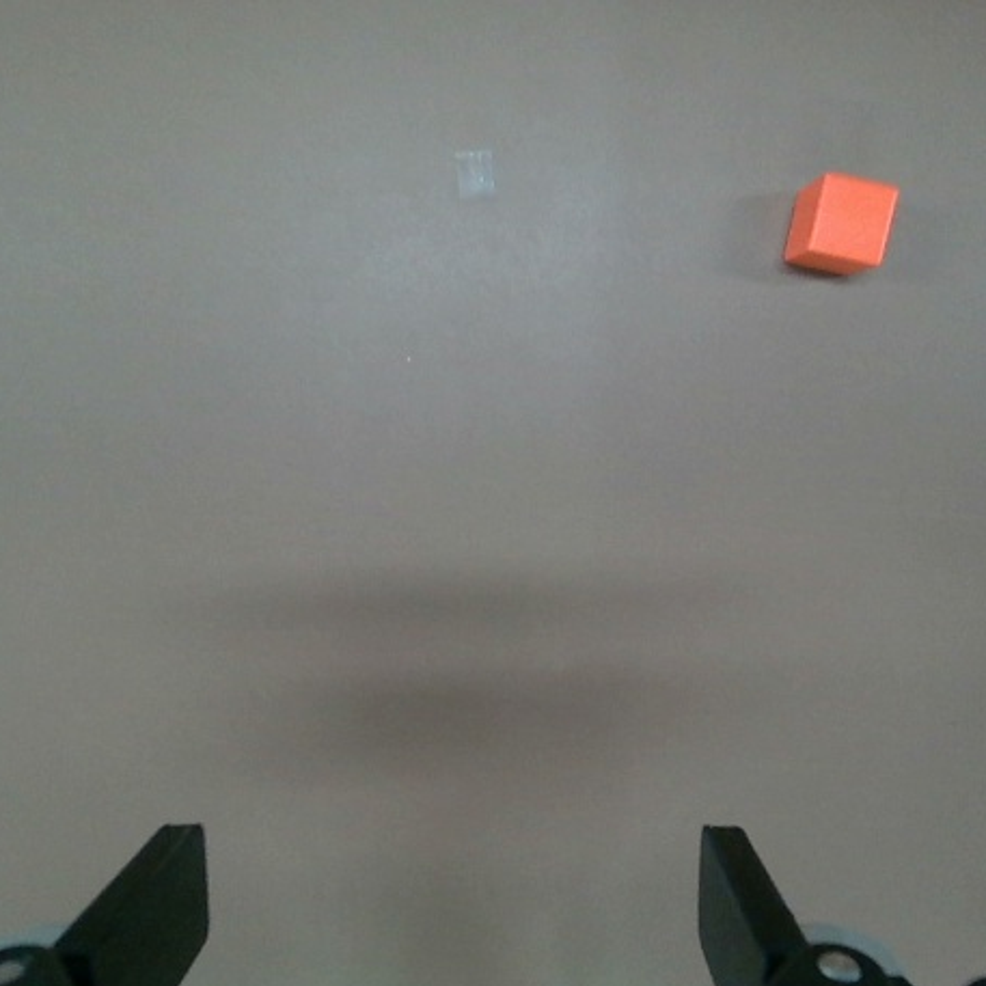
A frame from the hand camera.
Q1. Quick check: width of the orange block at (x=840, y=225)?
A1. Probably around 5.9 centimeters.

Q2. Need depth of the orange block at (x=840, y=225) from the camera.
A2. That's 52.9 centimeters.

